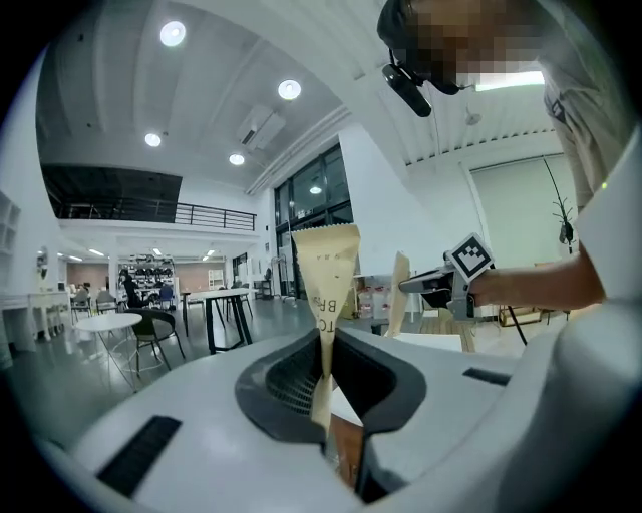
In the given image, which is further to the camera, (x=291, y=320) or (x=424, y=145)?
(x=291, y=320)

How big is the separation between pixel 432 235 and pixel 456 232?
1.383ft

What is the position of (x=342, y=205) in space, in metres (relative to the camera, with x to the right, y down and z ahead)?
(0.547, -1.329, 3.982)

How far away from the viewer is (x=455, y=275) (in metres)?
0.218

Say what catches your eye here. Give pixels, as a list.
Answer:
- tan paper strip (327,274)

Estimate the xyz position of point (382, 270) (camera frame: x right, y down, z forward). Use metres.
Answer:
(1.224, 0.315, 2.943)

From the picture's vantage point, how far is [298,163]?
15.403 feet

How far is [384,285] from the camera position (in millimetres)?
2550

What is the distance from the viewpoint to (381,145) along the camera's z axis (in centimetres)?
167.2

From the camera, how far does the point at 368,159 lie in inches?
119.84

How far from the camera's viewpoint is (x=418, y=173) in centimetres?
239.5

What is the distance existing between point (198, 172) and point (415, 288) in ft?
24.506

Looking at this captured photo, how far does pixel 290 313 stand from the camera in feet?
11.060

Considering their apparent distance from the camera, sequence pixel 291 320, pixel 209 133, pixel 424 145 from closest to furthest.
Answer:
pixel 424 145, pixel 291 320, pixel 209 133

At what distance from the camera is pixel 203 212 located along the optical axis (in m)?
4.880

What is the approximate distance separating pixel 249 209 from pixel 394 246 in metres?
6.240

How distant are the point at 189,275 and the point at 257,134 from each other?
27.358ft
